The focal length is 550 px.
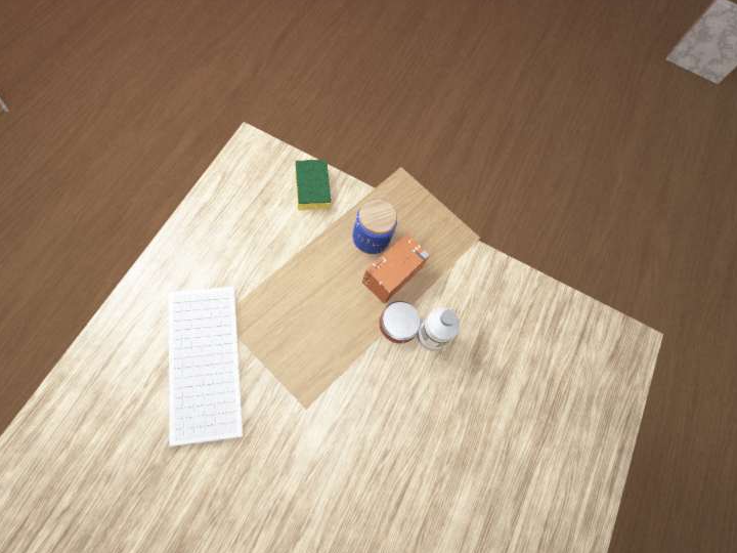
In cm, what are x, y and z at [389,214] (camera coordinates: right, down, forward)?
(4.4, -13.0, 114.9)

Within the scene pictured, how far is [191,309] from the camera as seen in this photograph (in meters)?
1.113

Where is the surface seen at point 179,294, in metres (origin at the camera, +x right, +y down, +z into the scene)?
(-0.382, 0.036, 1.122)

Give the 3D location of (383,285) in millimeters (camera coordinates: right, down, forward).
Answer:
(31, 17, 1126)

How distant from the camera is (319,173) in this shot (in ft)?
4.094

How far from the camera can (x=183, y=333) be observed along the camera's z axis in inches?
42.94

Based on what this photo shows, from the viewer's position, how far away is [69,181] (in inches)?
84.87

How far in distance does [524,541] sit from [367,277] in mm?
588

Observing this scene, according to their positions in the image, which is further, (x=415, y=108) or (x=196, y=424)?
(x=415, y=108)

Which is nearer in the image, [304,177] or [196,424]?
[196,424]

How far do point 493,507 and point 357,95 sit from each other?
1.945 m

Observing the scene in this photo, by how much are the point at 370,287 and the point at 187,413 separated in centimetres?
43.7

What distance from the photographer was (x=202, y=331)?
1.100 meters

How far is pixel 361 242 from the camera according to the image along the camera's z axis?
1.187m

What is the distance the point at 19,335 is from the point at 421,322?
1.522 meters

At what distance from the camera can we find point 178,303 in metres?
1.114

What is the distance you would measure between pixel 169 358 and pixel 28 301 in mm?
1213

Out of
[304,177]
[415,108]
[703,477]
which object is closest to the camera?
[304,177]

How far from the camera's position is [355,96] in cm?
250.6

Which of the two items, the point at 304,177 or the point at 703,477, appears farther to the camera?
the point at 703,477

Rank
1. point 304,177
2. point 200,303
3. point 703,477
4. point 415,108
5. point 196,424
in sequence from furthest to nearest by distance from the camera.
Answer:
point 415,108 → point 703,477 → point 304,177 → point 200,303 → point 196,424

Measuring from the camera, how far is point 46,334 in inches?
76.00

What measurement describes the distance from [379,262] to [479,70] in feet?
6.198
